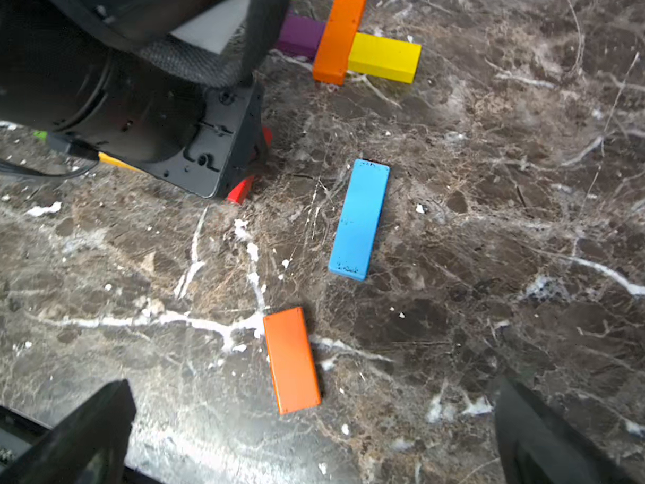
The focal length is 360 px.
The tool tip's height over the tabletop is 0.175m.
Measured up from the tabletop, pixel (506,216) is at 0.000m.
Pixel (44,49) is 0.200m above the tabletop.
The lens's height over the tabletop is 0.281m.
